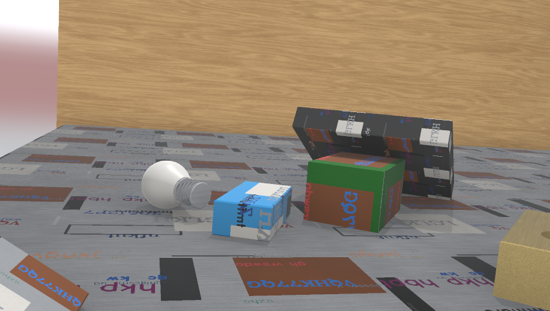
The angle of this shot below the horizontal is 7°.
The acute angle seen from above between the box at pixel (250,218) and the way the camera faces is 11°.
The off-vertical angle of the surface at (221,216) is 0°.
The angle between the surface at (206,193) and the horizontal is 90°.
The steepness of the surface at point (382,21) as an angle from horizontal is 90°.
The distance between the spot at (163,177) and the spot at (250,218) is 0.07 m.
